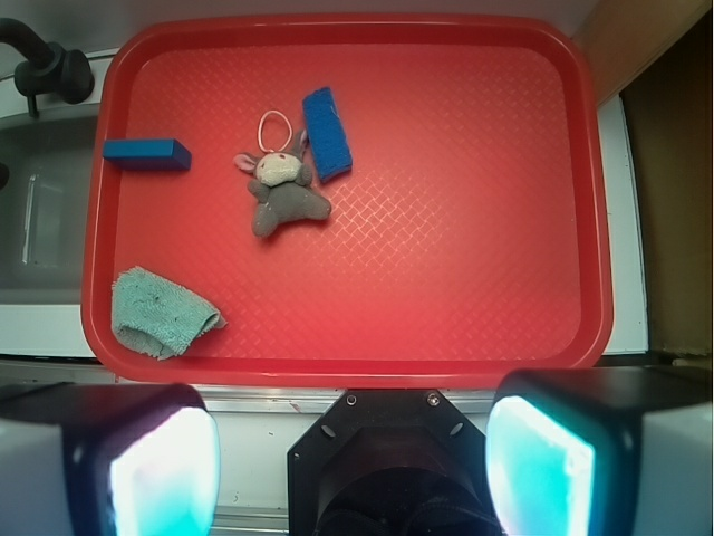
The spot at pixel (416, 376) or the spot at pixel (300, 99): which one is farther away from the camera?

The spot at pixel (300, 99)

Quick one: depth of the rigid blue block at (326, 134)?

Around 30.1 centimeters

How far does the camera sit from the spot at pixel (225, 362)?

Around 29.1 centimeters

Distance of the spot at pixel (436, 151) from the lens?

Around 30.7 centimeters

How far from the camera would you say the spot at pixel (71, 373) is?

Around 30.3 centimeters

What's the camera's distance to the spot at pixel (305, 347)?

Around 29.5 centimeters

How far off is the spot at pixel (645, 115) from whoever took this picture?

Around 29.0 centimeters

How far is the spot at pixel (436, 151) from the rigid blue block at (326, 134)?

Around 9.4 centimeters

